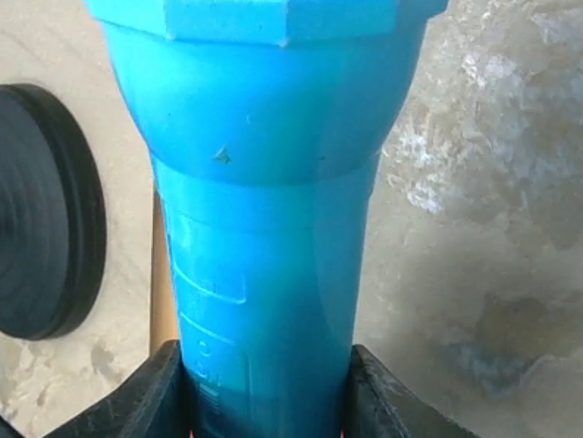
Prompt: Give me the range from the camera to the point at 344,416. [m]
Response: Approximately 0.124 m.

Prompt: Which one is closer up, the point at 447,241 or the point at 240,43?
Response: The point at 240,43, I think.

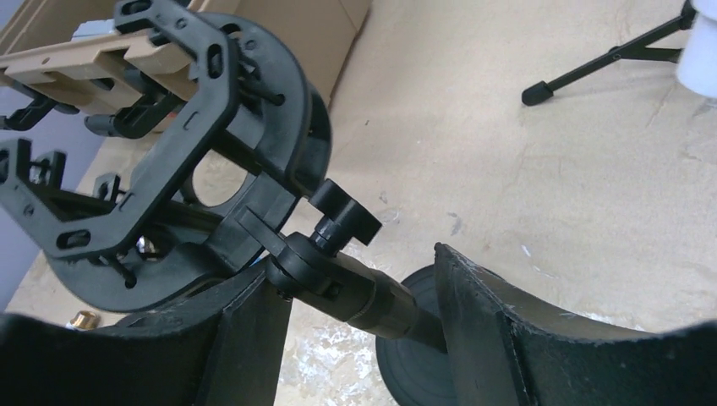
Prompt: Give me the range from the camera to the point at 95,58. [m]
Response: Approximately 0.290 m.

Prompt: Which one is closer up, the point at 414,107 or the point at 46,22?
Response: The point at 414,107, I think.

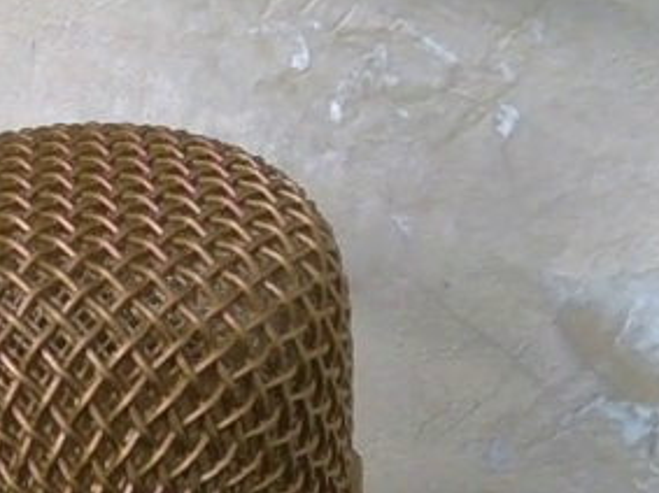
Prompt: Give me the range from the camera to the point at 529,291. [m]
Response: Approximately 0.189 m.

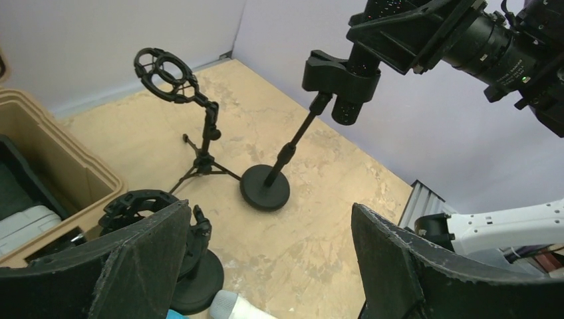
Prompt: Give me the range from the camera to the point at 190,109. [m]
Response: Approximately 0.725 m.

